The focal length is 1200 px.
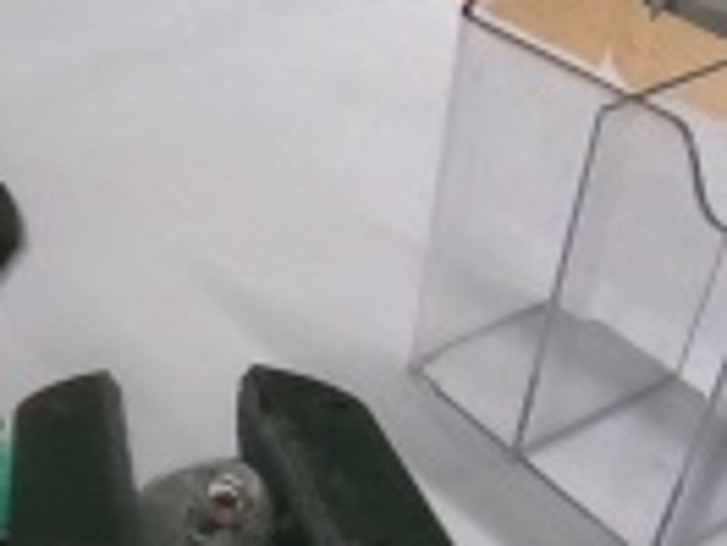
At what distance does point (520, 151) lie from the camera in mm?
273

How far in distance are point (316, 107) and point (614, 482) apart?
0.690 ft

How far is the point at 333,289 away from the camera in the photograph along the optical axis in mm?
361

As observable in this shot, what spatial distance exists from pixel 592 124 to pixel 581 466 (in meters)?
0.08

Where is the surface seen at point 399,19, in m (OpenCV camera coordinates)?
(0.011, -0.101, 0.513)

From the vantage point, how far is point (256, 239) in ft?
1.24

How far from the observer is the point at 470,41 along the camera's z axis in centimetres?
27.4

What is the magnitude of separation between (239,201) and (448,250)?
0.11 m

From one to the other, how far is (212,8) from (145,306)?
0.662ft

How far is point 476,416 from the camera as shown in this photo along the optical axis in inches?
12.51

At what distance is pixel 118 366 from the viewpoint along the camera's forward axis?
0.32 meters

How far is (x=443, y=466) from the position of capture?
0.30 metres

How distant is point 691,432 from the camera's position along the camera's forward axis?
0.26 metres

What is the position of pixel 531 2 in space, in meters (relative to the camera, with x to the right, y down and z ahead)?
(0.035, -0.058, 0.287)

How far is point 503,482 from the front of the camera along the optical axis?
11.89 inches

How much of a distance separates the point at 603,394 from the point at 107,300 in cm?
14.5

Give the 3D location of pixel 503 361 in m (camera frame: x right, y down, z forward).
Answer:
(0.032, 0.022, 0.301)
